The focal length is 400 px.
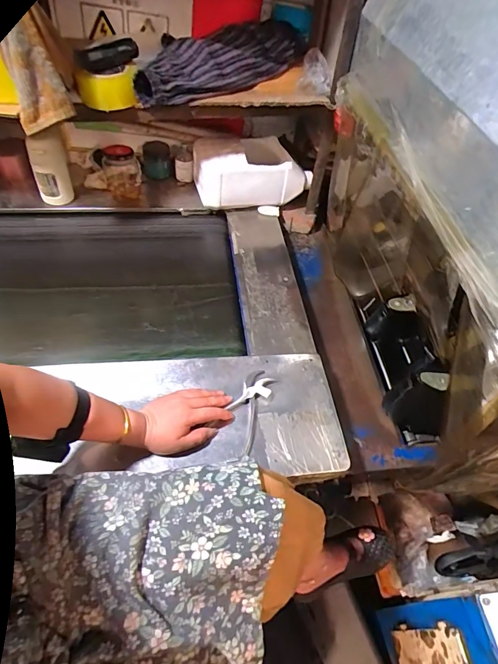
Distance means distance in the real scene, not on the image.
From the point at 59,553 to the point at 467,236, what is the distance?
1.993ft

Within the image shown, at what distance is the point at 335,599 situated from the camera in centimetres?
100.6

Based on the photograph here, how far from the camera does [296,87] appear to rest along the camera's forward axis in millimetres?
857

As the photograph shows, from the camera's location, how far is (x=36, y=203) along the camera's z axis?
965 millimetres

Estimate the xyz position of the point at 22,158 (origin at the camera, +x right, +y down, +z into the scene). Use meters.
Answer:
(-0.557, -0.426, 0.977)

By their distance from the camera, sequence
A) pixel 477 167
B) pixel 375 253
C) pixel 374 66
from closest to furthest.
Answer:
pixel 477 167
pixel 374 66
pixel 375 253

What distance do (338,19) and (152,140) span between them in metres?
0.510

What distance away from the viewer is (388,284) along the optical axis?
2.796ft

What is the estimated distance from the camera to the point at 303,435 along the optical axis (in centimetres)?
65.2

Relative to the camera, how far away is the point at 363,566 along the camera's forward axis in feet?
2.609

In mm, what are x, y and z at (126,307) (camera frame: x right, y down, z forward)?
(-249, -51, 810)

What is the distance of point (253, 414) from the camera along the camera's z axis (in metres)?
0.667

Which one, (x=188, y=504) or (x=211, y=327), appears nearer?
(x=188, y=504)

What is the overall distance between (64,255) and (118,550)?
26.64 inches

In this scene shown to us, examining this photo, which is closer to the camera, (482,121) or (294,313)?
(482,121)

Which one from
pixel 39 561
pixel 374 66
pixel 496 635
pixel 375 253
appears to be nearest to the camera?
pixel 39 561

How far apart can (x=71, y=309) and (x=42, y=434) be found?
36.5 cm

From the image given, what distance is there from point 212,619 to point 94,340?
0.499 metres

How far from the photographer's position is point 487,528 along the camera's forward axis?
0.918 metres

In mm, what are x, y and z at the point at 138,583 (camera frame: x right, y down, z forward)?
(-120, 273, 432)

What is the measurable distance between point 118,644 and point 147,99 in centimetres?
82.6

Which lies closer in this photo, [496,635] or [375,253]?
[496,635]

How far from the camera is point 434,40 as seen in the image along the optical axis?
54.5cm
